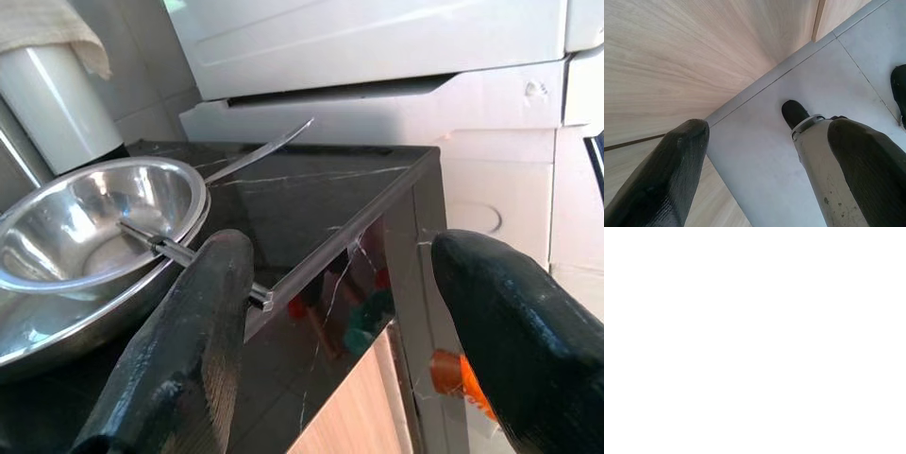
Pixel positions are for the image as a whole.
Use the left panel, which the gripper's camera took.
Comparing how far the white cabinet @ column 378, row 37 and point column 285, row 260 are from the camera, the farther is the white cabinet @ column 378, row 37.
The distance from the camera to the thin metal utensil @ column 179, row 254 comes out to 194 mm.
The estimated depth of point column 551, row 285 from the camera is 68 mm.
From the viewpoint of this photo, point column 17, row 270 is 213 mm away.
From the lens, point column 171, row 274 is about 202 mm away.
